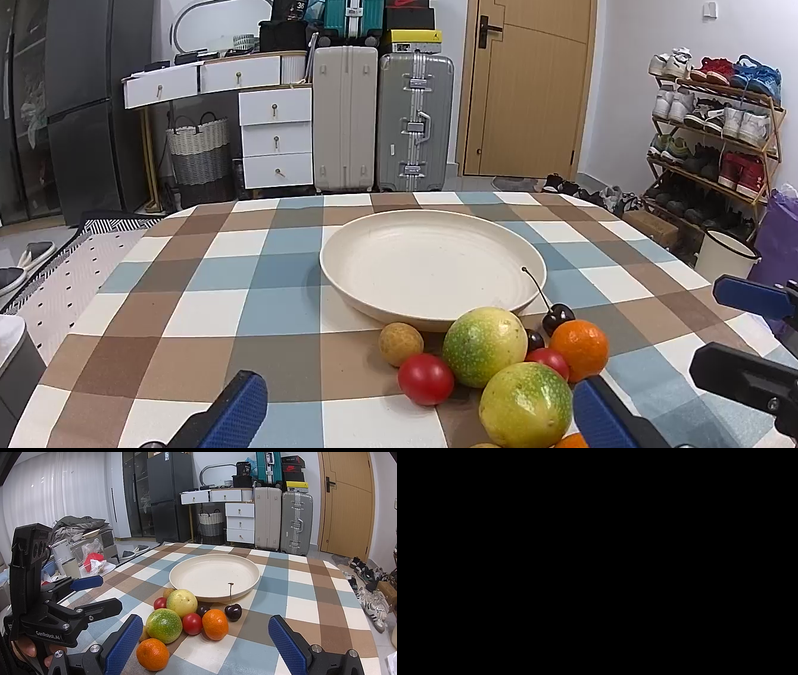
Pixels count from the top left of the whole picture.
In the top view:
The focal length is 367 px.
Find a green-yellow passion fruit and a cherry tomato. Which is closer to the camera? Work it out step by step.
Green-yellow passion fruit: pixel (526, 408), depth ≈ 18.1 cm
Cherry tomato: pixel (426, 379), depth ≈ 22.6 cm
Comparison: 18.1 < 22.6
Answer: green-yellow passion fruit
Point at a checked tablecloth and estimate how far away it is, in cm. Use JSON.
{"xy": [287, 277], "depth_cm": 36.7}
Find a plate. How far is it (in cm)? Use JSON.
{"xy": [369, 258], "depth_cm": 39.5}
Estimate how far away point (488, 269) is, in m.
0.396
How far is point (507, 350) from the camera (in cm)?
22.8
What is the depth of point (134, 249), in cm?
39.2
